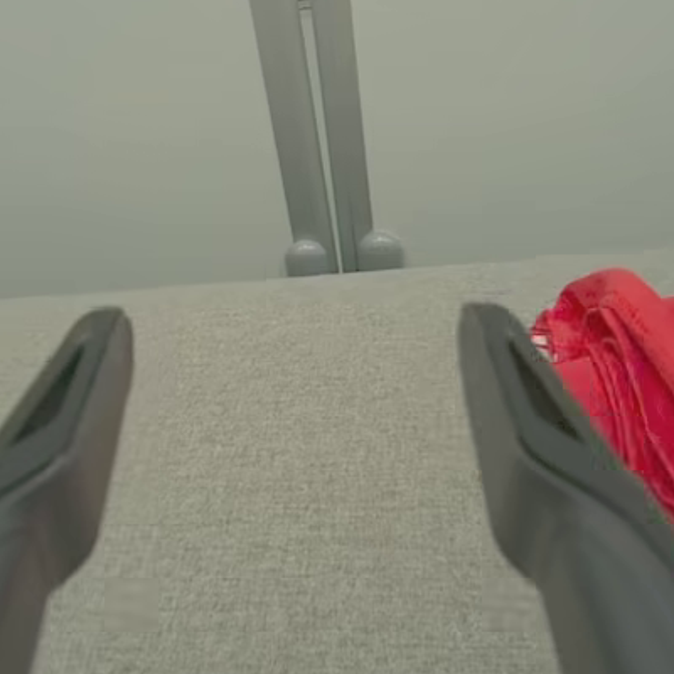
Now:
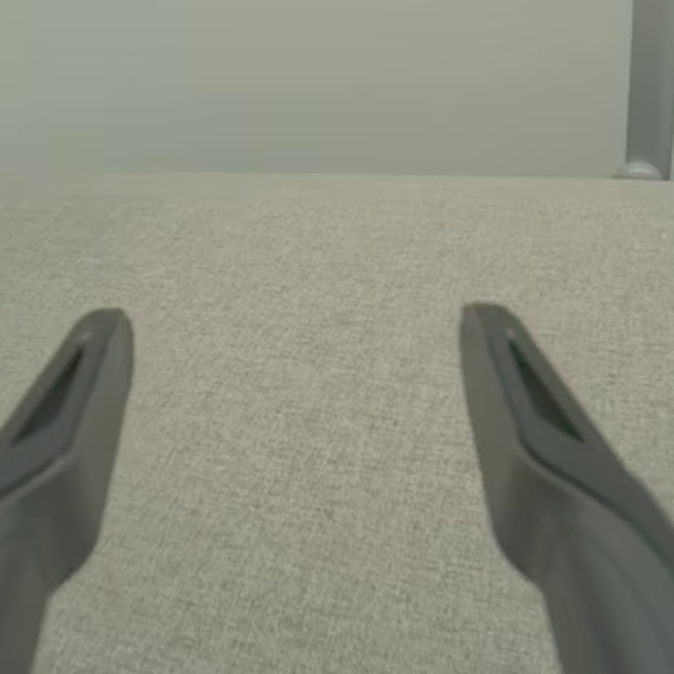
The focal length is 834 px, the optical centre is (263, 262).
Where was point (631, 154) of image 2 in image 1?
[296, 234]
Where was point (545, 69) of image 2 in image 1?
[207, 167]
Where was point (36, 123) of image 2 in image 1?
out of view
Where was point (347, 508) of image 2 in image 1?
out of view
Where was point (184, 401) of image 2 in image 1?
out of view
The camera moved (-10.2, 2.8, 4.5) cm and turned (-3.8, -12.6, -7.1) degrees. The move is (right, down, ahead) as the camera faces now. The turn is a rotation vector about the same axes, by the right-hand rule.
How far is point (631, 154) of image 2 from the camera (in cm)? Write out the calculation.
In image 1: (296, 234)
Lens distortion: small
Without the rotation = (296, 234) rotated by (3.8, 12.6, 7.1) degrees = (491, 193)
Disparity in x = 491 - 631 = -140 px
Pixels from centre = 491 - 263 = 228 px
Depth = (focal length · move right - pixels from centre · move ahead) / disparity = (834 · (-10.2) - 228 · 4.5) / (-140) = (-8506.8 - 1026) / (-140) = -9532.8 / (-140) = 68.1 cm
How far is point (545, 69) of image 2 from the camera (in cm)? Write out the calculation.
In image 1: (207, 167)
Lens distortion: small
Without the rotation = (207, 167) rotated by (3.8, 12.6, 7.1) degrees = (407, 114)
Disparity in x = 407 - 545 = -138 px
Pixels from centre = 407 - 263 = 144 px
Depth = (focal length · move right - pixels from centre · move ahead) / disparity = (834 · (-10.2) - 144 · 4.5) / (-138) = (-8506.8 - 648) / (-138) = -9154.8 / (-138) = 66.3 cm
